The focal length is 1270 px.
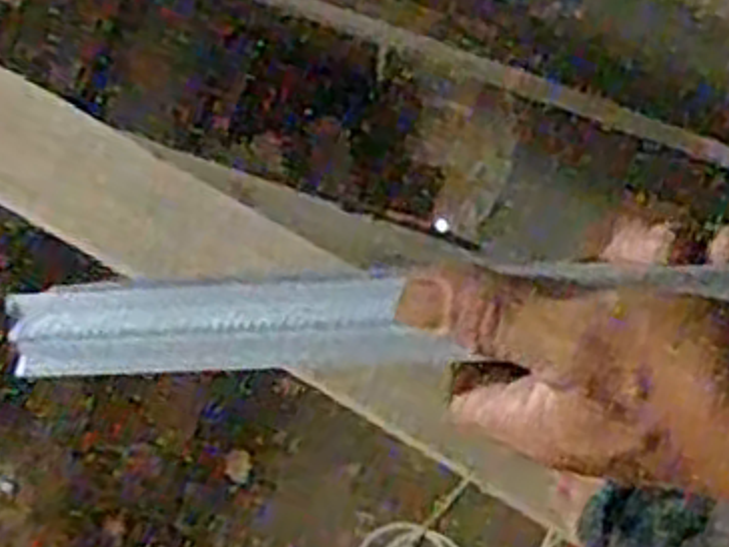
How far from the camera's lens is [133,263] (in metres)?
1.223

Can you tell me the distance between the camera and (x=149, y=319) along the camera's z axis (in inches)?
16.13

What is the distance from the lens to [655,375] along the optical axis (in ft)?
1.065

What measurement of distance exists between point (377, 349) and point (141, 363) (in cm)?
7.8

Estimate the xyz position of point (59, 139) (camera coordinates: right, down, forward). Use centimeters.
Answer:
(-29.0, -12.8, 125.5)

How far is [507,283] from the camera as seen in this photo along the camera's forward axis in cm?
35.8

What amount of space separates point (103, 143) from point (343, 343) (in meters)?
0.910

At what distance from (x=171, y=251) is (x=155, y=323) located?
818 millimetres

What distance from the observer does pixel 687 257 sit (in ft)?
1.229

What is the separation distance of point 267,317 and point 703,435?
0.144 m

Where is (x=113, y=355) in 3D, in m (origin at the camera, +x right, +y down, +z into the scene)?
(-0.079, 0.026, 0.413)

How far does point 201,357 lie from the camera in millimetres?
403

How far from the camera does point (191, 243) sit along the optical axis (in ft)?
4.026

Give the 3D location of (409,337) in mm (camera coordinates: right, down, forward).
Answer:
(14, 19, 382)

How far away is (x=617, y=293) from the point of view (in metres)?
0.339

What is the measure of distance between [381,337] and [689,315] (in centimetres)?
9.6

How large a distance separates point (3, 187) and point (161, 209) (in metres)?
0.158

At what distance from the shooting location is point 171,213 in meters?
1.228
